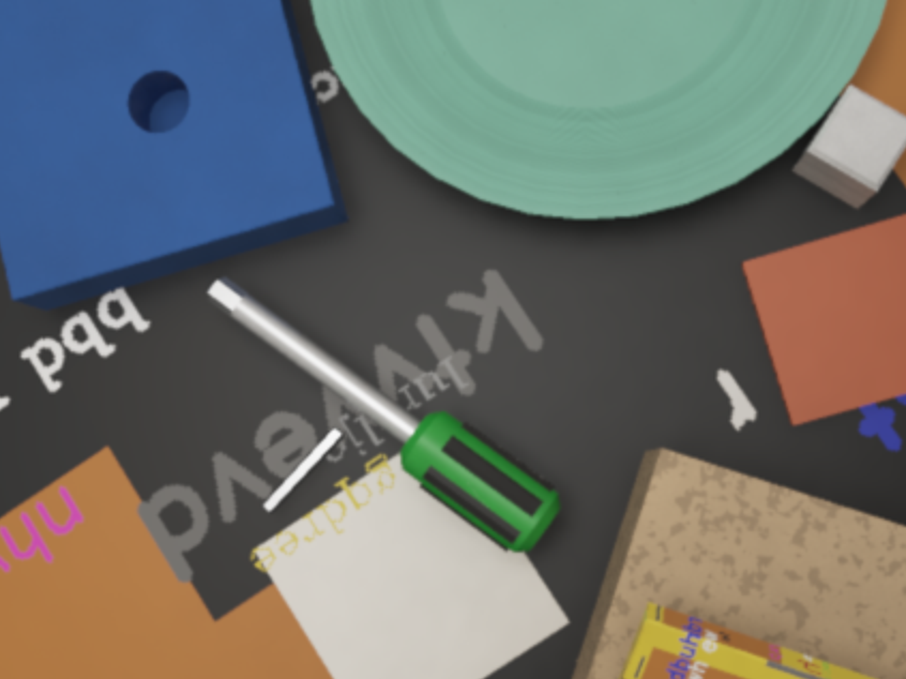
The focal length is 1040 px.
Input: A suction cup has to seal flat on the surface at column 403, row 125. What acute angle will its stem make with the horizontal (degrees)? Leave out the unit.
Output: 69
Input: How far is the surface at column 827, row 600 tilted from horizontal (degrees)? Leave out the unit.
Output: 0
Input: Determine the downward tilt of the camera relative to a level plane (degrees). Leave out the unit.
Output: 81
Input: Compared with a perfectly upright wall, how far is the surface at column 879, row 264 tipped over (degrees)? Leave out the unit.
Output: 90
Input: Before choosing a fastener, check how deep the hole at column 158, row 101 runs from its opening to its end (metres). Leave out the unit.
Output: 0.017
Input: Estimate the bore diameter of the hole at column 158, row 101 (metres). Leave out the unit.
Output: 0.020
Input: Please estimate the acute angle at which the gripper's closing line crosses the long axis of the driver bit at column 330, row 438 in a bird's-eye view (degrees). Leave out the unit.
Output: 47
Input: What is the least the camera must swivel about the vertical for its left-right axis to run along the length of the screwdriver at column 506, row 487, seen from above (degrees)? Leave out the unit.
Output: 36
